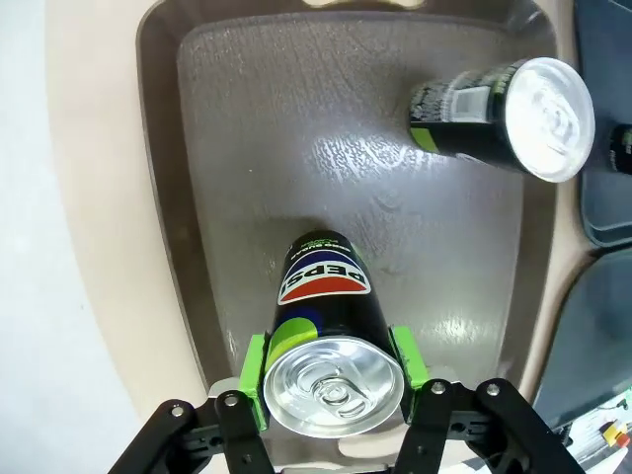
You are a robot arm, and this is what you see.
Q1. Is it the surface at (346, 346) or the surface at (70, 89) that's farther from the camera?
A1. The surface at (70, 89)

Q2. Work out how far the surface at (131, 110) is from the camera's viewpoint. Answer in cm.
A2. 19.8 centimeters

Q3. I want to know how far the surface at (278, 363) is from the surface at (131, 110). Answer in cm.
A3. 19.2 centimeters

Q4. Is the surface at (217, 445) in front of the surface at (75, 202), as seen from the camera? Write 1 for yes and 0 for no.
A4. 1

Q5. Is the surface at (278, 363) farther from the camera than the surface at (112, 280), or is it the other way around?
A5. The surface at (112, 280)

